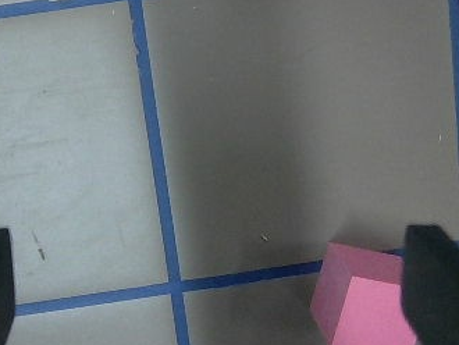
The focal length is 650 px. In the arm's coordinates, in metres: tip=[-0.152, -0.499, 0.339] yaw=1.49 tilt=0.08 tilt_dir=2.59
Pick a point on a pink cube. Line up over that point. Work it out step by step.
Pink cube: at (365, 308)
Spot straight below the gripper: (169, 74)
Gap right in the picture: about 0.137 m
Gap up in the picture: about -0.165 m
Picture right, in the arm's axes = (cos(yaw), sin(yaw)) = (cos(1.49), sin(1.49)) = (0.081, 0.997)
Picture up, in the arm's axes = (-sin(yaw), cos(yaw)) = (-0.997, 0.081)
Move = gap right * picture right + gap up * picture up = 0.137 * (0.081, 0.997) + (-0.165) * (-0.997, 0.081) = (0.176, 0.123) m
New position = tip + move = (-0.152, -0.499) + (0.176, 0.123) = (0.024, -0.376) m
Distance to move = sqrt(0.176^2 + 0.123^2) = 0.215 m
Lined up already (within 0.02 m)? 0.215 >= 0.02, so no
